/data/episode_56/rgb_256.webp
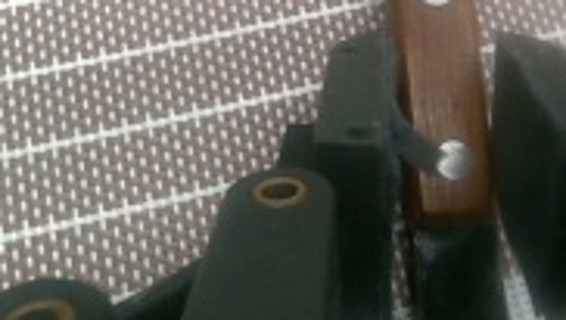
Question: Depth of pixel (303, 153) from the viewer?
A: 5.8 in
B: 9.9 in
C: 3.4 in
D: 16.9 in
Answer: C

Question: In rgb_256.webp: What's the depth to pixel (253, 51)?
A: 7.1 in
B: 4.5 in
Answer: B

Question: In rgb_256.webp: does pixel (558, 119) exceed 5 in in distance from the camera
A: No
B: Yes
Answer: A

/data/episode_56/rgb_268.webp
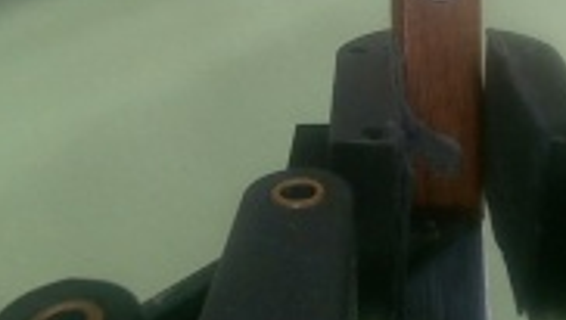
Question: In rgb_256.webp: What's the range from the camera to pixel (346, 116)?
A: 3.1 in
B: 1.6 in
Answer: A

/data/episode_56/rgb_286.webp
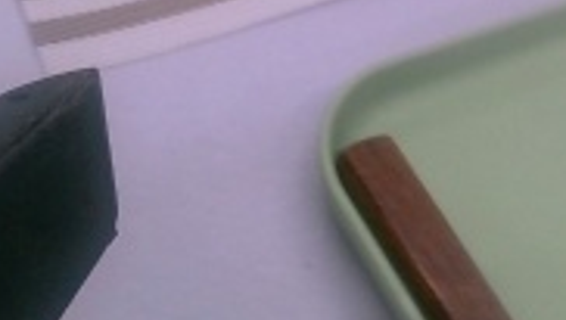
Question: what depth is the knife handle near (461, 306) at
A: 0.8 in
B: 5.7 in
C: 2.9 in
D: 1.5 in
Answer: B

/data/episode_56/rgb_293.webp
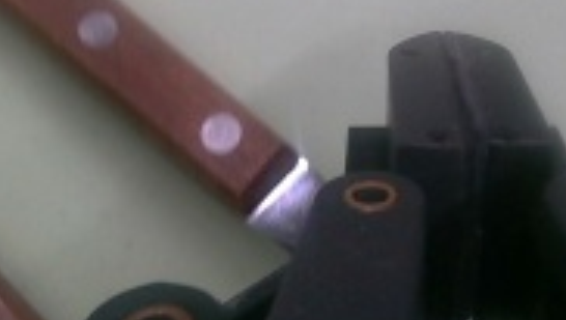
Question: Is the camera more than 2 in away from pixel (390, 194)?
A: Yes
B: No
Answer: A

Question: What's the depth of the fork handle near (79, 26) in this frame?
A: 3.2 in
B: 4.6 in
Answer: B

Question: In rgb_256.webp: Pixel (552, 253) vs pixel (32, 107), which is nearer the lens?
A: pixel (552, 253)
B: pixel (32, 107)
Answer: A

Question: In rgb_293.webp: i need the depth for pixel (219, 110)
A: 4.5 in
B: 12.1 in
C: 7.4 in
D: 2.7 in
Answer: A

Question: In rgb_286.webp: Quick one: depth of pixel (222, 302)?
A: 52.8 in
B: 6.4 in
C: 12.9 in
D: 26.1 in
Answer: B

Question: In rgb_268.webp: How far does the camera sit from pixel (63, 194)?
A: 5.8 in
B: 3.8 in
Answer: A

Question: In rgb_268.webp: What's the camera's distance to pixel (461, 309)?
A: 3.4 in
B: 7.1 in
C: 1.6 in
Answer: A

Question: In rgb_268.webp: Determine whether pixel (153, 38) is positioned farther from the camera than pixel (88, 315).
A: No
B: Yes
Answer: B

